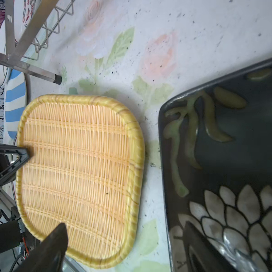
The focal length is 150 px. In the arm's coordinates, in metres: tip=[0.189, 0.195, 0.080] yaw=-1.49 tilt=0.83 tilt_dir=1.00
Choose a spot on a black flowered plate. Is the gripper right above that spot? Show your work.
Black flowered plate: pixel (264, 152)
Where the gripper would land: (166, 202)
Gap right in the picture ≈ 0.065 m
Gap up in the picture ≈ 0.046 m
Picture right, in the arm's axes = (cos(yaw), sin(yaw)) = (cos(-1.49), sin(-1.49)) = (0.081, -0.997)
Picture up, in the arm's axes = (-sin(yaw), cos(yaw)) = (0.997, 0.081)
Move = gap right × picture right + gap up × picture up = 0.065 × (0.081, -0.997) + 0.046 × (0.997, 0.081) = (0.051, -0.061) m
Target = tip + move = (0.189, 0.195) + (0.051, -0.061) = (0.240, 0.134) m
Distance to move = √(0.051² + (-0.061)²) = 0.080 m
Lined up (within 0.02 m)? 0.080 ≥ 0.02, so no
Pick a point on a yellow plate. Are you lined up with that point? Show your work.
Yellow plate: pixel (81, 165)
Where the gripper would land: (166, 202)
Gap right in the picture ≈ -0.120 m
Gap up in the picture ≈ 0.021 m
Picture right, in the arm's axes = (cos(yaw), sin(yaw)) = (cos(-1.49), sin(-1.49)) = (0.081, -0.997)
Picture up, in the arm's axes = (-sin(yaw), cos(yaw)) = (0.997, 0.081)
Move = gap right × picture right + gap up × picture up = -0.120 × (0.081, -0.997) + 0.021 × (0.997, 0.081) = (0.011, 0.121) m
Target = tip + move = (0.189, 0.195) + (0.011, 0.121) = (0.200, 0.316) m
Distance to move = √(0.011² + 0.121²) = 0.121 m
Lined up (within 0.02 m)? 0.121 ≥ 0.02, so no
